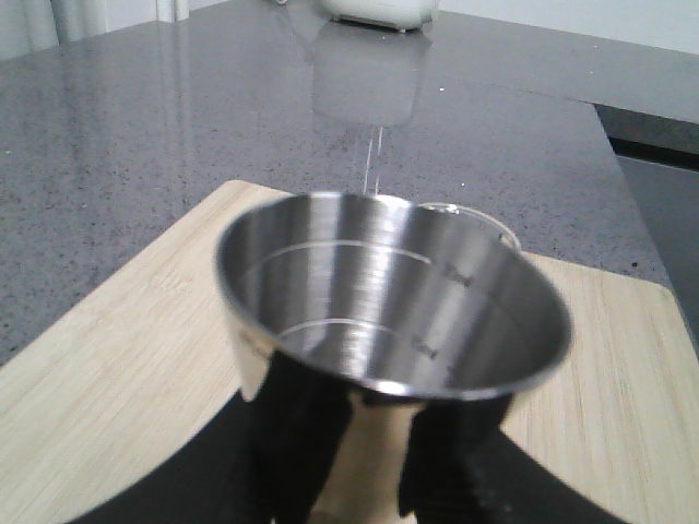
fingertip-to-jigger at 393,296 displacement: 0.9 centimeters to the right, 2.6 centimeters up and 0.7 centimeters back
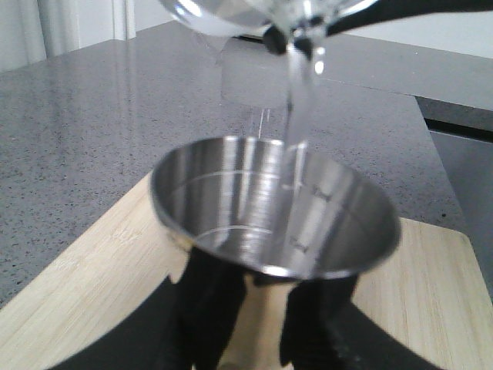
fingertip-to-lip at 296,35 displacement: 1.2 centimeters to the right, 7.0 centimeters up and 0.6 centimeters back
